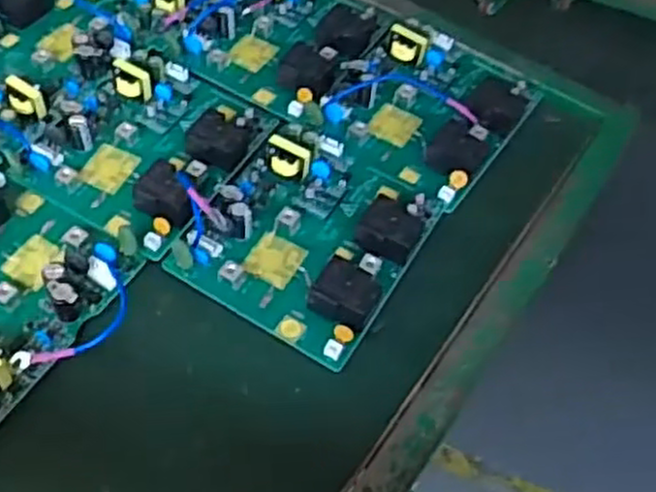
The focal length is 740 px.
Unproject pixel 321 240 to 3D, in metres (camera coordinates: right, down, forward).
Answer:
(-0.005, -0.004, 0.424)

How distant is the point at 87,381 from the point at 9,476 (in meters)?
0.06

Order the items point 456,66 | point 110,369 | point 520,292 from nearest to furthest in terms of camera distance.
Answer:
point 110,369
point 520,292
point 456,66

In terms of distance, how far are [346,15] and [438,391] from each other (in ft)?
0.89

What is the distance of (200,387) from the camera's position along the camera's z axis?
376 mm

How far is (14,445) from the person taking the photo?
34.6 cm

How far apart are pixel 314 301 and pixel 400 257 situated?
63 mm

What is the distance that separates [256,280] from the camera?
0.41m

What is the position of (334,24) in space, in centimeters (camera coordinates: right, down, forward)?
(0.4, -15.5, 51.2)

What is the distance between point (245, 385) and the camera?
0.38 meters

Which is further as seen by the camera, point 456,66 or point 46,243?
point 456,66

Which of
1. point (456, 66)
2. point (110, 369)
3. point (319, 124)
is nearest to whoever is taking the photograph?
point (110, 369)

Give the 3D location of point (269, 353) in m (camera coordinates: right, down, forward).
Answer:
(-0.031, 0.055, 0.386)

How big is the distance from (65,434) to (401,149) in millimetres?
257

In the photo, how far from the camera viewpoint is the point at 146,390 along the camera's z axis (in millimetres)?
372

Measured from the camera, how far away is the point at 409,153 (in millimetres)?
468

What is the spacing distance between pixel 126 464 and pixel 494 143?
0.953 ft

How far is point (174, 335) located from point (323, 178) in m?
0.13

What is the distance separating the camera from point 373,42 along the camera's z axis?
0.52 meters

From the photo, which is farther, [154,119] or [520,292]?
[154,119]

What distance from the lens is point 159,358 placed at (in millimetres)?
382

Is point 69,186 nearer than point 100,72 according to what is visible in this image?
Yes

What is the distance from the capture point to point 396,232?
41.0 cm
